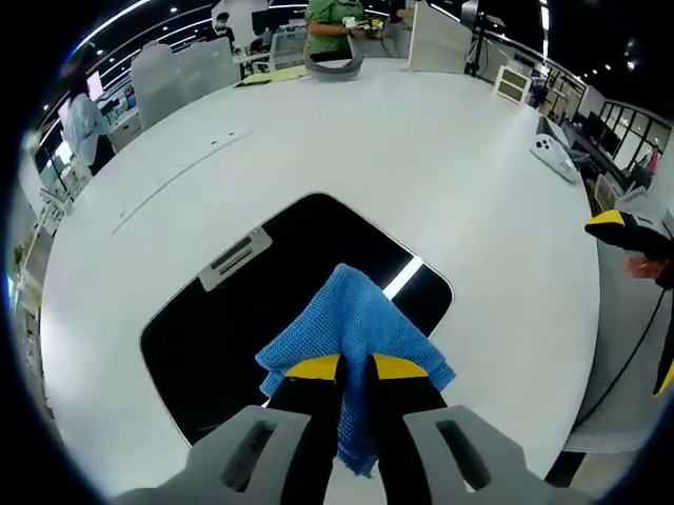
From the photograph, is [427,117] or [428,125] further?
[427,117]

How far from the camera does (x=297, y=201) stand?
0.651 ft

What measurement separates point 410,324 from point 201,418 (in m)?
0.16

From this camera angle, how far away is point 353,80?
494 millimetres

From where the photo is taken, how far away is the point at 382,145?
0.881ft

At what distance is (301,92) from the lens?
421 mm

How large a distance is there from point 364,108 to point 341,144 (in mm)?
157

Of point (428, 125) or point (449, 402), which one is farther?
point (428, 125)

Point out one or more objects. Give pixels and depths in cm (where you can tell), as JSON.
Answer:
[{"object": "cloth", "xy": [353, 321], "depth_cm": 12.3}, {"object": "mirror", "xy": [242, 305]}]

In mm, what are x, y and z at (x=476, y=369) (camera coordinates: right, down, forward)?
(90, 80, 127)

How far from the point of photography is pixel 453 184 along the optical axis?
0.23 m

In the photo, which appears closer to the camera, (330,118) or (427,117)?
(330,118)

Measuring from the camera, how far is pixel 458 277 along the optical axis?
0.17 meters

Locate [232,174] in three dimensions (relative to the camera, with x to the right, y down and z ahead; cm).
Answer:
(-14.7, -10.5, 23.5)

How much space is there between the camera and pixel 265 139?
28.0 cm

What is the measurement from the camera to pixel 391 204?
207 mm

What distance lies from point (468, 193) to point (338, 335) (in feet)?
0.70

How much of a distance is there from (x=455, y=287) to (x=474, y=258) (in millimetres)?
39
